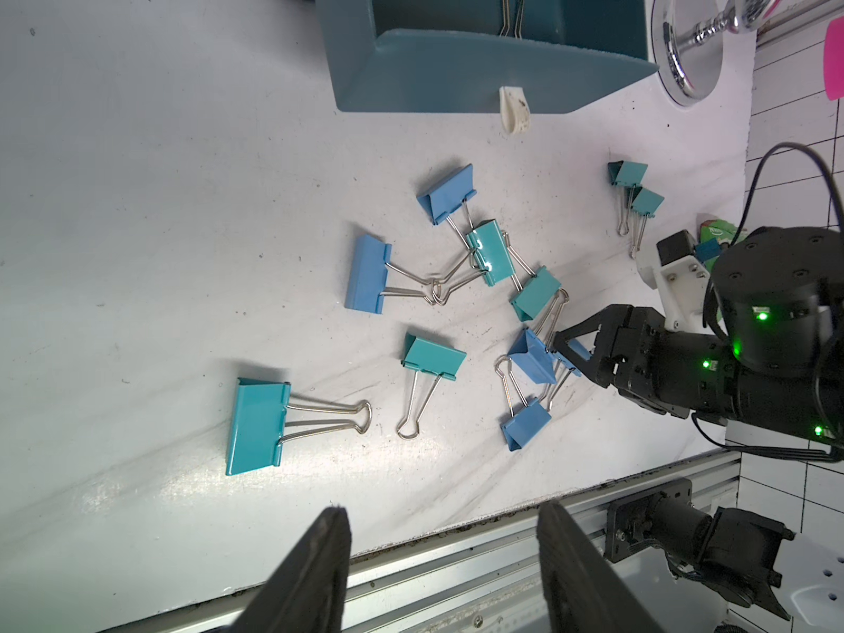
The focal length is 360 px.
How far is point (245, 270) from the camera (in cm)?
23.0
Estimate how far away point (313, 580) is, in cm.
6.8
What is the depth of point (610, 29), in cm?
23.1
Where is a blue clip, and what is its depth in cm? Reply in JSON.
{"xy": [453, 190], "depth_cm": 29.5}
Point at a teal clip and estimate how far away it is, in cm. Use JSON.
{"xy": [485, 240], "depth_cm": 31.1}
